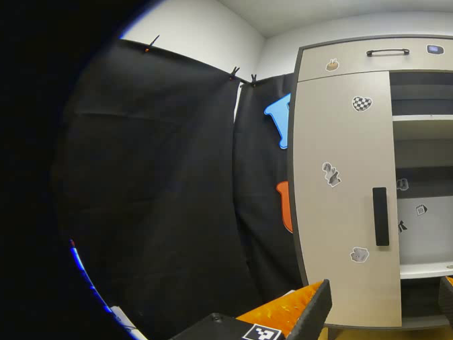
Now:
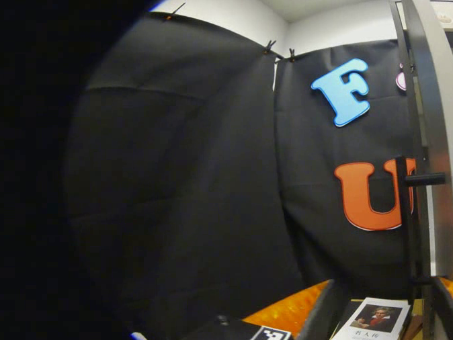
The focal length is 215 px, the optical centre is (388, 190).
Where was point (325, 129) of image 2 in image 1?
[272, 150]
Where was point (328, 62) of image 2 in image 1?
[280, 89]
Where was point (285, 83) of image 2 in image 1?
[245, 107]
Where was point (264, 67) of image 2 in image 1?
[228, 93]
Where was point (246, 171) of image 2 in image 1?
[209, 183]
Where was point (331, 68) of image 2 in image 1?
[281, 96]
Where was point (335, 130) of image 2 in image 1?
[279, 152]
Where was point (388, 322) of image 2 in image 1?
hidden
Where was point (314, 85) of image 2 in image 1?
[267, 110]
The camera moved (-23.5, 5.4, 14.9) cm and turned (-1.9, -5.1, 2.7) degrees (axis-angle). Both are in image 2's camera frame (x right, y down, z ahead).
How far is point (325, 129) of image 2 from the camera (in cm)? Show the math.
In image 1: (272, 150)
Lens distortion: too large to triangulate
Depth by eye ≈ 81.1 cm
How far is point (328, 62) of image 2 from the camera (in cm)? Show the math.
In image 1: (280, 89)
Lens distortion: too large to triangulate
Depth by eye ≈ 80.7 cm
